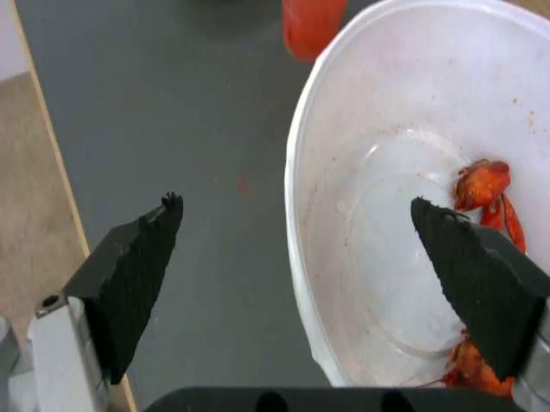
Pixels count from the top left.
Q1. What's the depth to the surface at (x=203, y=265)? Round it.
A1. Roughly 22 cm.

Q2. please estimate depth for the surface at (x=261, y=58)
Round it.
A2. Roughly 28 cm.

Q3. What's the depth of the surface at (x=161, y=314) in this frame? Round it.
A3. Roughly 21 cm.

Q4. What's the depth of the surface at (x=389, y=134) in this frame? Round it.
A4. Roughly 26 cm.

